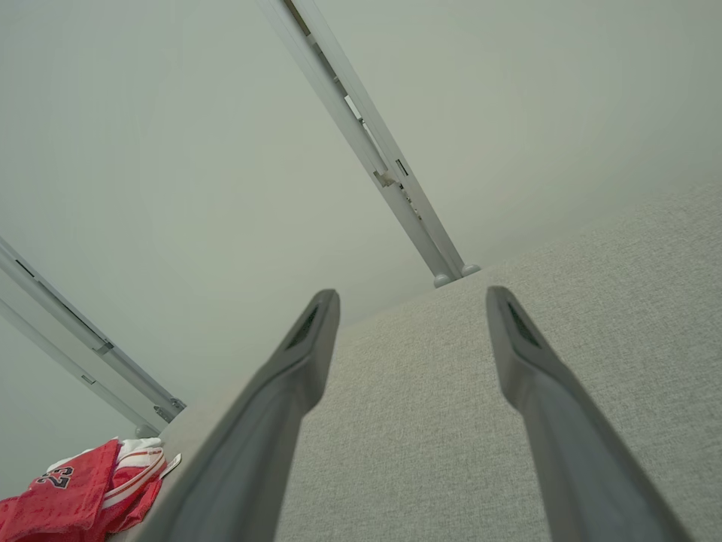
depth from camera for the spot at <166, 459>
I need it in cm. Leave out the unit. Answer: 55.2
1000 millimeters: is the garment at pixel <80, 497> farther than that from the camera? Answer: No.
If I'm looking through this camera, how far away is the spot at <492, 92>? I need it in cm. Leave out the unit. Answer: 59.1
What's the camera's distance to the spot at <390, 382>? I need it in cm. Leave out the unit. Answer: 36.6
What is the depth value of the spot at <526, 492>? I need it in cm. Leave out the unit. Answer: 20.6
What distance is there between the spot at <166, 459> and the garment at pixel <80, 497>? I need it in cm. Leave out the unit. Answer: 11.7
